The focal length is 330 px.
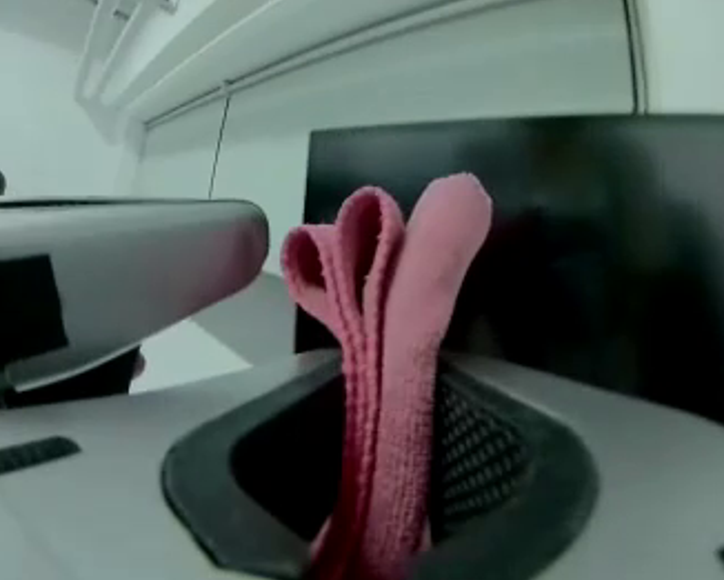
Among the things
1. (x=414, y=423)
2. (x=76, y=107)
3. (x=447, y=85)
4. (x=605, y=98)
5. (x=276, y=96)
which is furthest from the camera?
(x=76, y=107)

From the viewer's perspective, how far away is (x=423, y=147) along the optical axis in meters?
0.194

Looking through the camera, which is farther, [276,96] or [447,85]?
[276,96]

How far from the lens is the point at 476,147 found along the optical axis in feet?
0.576

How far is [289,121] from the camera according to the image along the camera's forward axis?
1.239 metres

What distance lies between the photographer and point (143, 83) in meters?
2.173

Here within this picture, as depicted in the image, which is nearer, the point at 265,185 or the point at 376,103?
the point at 376,103

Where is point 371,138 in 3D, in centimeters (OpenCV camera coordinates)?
(0.6, -10.3, 21.3)

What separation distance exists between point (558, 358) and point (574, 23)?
0.795 metres

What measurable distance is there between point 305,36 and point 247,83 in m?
0.599

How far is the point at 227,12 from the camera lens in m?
1.143

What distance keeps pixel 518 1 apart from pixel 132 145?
13.213 feet

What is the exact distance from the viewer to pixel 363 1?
0.753m

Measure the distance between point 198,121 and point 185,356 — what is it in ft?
5.767

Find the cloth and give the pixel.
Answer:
(391, 363)

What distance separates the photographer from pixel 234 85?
154.0 centimetres

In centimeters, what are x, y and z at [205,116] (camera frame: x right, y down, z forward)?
(-105.0, -106.7, 185.9)

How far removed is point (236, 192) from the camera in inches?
60.65
